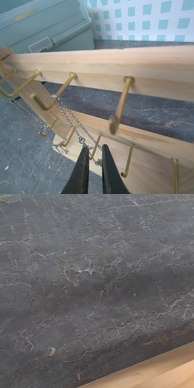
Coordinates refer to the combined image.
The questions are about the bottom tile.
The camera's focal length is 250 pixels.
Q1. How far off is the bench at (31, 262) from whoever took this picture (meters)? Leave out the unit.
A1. 0.349

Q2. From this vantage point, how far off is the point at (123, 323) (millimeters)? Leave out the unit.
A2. 319

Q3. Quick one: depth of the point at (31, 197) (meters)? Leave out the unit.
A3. 0.395

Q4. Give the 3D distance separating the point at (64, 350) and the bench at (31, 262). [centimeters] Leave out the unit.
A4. 11.4

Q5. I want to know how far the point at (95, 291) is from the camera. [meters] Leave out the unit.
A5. 0.337

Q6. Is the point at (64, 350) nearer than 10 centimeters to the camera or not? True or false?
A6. false

